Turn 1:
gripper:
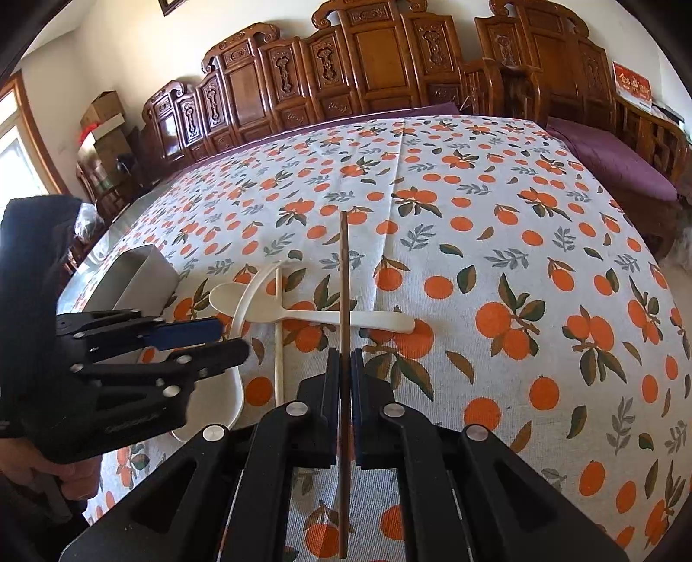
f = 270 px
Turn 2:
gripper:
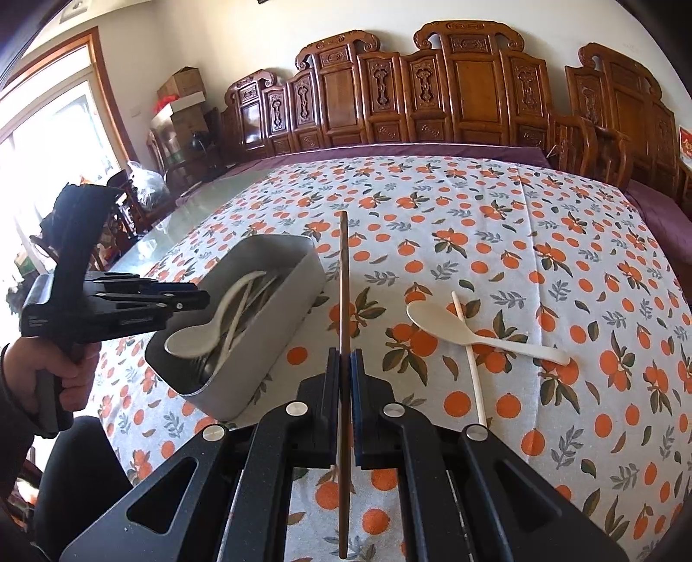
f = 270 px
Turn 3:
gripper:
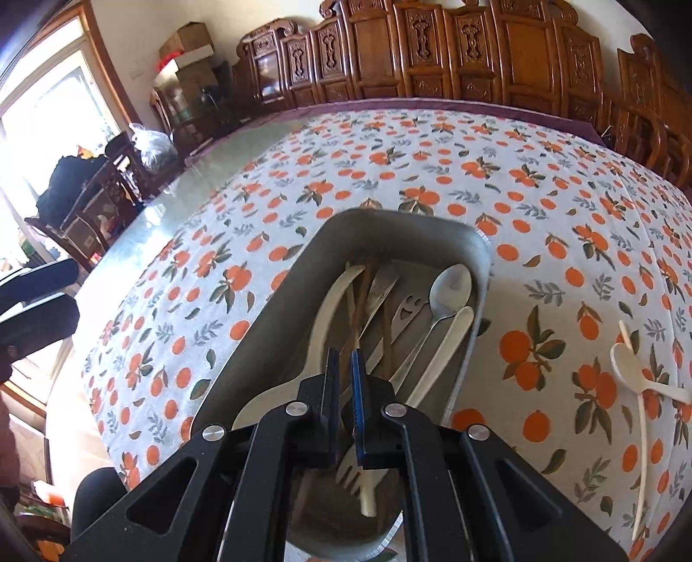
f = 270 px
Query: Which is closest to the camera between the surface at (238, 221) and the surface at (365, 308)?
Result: The surface at (365, 308).
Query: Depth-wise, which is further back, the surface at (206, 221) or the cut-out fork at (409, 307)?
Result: The surface at (206, 221).
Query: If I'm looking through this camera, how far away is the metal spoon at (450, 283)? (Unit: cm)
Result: Around 18.3 cm.
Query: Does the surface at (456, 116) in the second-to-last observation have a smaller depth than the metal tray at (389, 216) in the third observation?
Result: No.
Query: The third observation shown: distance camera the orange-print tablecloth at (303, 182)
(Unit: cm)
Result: Around 36.4 cm.
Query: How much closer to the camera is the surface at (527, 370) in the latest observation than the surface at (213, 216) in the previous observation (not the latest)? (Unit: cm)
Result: 46.1 cm.
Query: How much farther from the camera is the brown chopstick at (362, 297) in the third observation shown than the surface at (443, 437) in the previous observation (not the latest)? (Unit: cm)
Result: 12.8 cm.
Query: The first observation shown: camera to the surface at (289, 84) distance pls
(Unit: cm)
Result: Around 97.3 cm.
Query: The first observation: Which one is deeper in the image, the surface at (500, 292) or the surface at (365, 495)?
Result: The surface at (500, 292).
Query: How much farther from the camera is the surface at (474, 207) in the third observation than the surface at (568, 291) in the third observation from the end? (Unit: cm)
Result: 10.3 cm.
